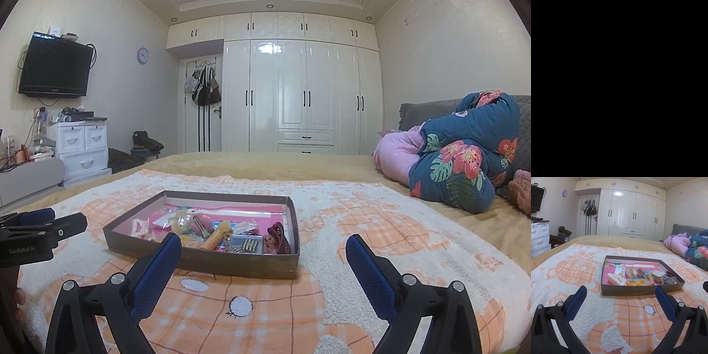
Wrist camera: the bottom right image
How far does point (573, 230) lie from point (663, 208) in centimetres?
347.6

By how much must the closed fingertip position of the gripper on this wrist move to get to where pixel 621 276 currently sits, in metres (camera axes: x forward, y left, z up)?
(0.134, -0.004, -0.002)

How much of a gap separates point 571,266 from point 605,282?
0.192 m

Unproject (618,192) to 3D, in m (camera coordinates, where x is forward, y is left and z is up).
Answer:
(1.980, 0.047, 2.390)

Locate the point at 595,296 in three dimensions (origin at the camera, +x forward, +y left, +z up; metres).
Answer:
(0.207, 0.065, -0.083)

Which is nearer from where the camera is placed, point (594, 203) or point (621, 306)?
point (621, 306)

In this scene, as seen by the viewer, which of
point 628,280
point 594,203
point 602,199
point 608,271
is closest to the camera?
point 628,280

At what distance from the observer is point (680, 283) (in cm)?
23.6

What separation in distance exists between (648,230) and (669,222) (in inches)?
33.23

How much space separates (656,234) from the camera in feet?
8.691

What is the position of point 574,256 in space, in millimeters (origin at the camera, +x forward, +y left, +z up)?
(439, 261, 51)

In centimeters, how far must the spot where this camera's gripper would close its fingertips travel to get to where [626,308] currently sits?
8.8

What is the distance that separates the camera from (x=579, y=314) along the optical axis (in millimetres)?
145

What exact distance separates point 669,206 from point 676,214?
49.5 cm

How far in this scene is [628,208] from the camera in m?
2.262

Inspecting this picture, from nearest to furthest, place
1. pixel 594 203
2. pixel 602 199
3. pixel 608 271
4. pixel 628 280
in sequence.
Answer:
pixel 628 280
pixel 608 271
pixel 602 199
pixel 594 203

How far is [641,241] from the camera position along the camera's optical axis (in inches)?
52.72

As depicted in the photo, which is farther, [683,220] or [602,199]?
[602,199]

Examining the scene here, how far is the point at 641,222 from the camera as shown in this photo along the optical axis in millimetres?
2471

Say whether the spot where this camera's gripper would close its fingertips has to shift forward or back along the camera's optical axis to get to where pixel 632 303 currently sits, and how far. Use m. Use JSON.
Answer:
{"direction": "forward", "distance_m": 0.067}

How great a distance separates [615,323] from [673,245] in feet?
3.500

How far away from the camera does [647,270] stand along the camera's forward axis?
378 mm

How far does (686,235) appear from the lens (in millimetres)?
1218

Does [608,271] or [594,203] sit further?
[594,203]

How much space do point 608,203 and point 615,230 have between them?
3.212 feet

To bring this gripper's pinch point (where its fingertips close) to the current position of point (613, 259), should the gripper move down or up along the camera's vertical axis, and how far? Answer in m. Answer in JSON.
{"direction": "up", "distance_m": 0.064}

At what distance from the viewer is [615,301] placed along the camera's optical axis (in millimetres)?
200
